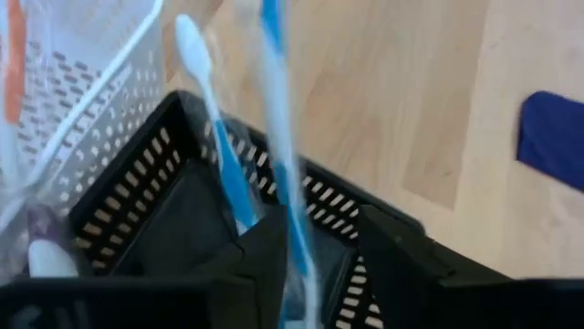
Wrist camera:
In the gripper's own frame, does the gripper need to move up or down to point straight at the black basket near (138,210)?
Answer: The gripper should go down.
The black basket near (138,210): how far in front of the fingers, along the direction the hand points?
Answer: 46 mm more.
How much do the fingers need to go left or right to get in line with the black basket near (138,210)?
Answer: 96 mm left, roughly.
